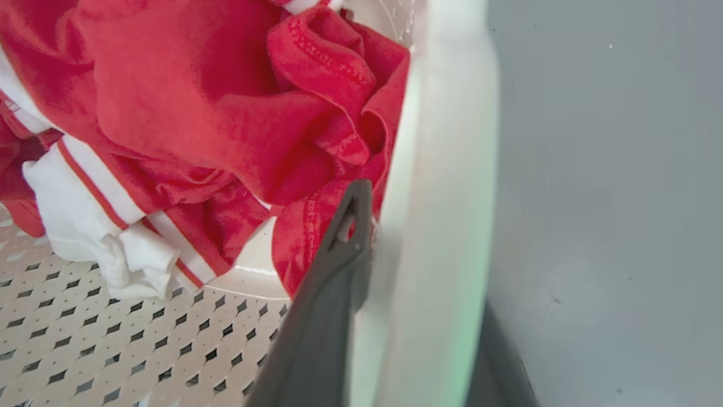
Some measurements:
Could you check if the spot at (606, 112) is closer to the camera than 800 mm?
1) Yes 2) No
1)
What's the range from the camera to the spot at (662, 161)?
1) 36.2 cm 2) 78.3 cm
1)
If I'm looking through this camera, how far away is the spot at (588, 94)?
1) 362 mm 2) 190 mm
1)
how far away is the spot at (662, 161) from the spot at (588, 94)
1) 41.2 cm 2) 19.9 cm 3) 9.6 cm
3)
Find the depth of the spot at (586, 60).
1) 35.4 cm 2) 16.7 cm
1)
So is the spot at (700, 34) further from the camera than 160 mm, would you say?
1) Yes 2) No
1)
